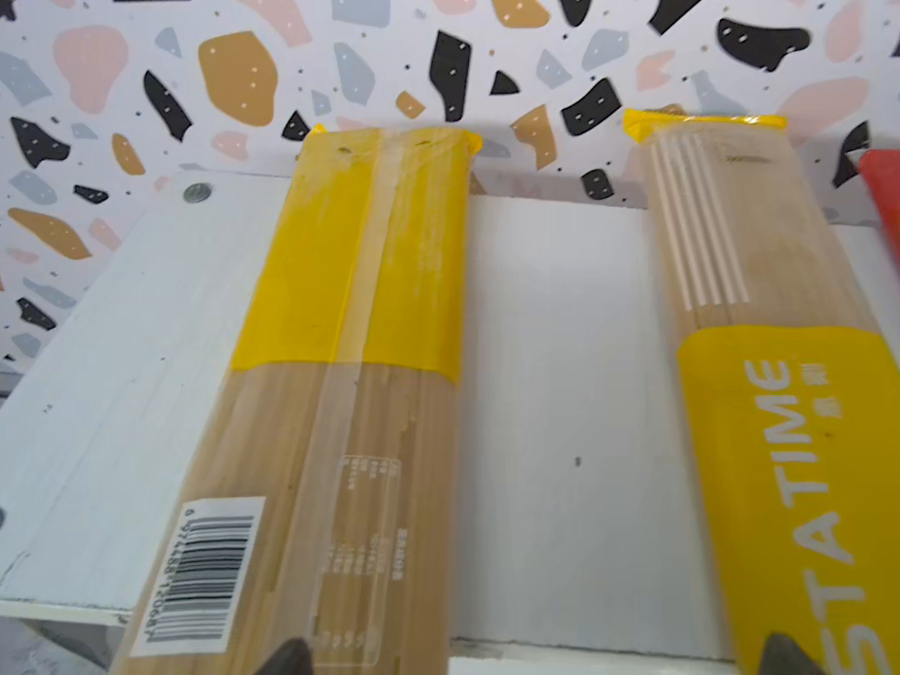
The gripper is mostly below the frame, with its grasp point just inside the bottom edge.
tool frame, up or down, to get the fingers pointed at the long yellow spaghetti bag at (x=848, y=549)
down

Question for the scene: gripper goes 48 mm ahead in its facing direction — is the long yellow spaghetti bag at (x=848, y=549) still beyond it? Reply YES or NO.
YES

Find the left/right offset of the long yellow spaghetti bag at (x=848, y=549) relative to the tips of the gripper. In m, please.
0.090 right

